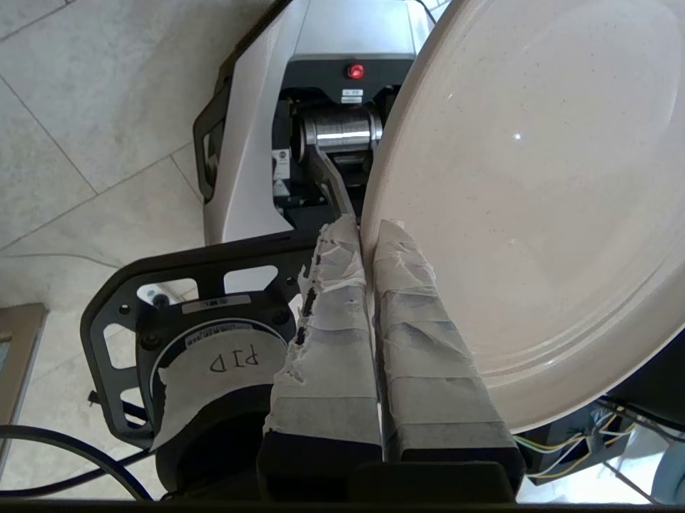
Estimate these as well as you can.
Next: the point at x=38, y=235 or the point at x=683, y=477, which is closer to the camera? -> the point at x=38, y=235
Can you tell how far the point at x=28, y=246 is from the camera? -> around 0.983 metres
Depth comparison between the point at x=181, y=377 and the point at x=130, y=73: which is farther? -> the point at x=130, y=73
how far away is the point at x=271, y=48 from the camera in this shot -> around 0.734 metres
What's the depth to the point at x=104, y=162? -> around 0.964 metres
